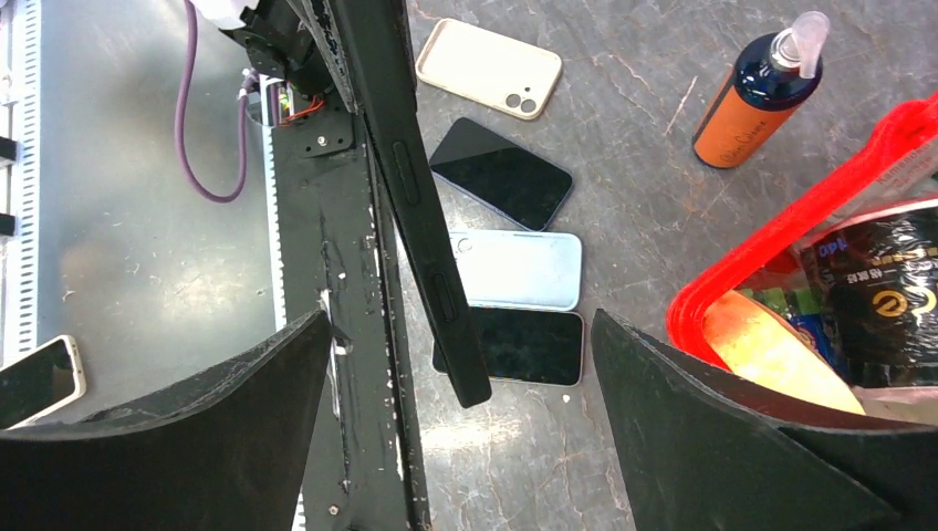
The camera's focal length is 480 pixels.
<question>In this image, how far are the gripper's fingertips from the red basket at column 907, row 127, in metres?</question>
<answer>~0.222 m.</answer>
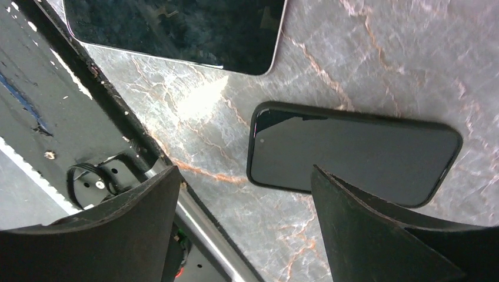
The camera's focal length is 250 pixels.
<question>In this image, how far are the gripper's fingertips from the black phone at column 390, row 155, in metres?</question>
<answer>~0.118 m.</answer>
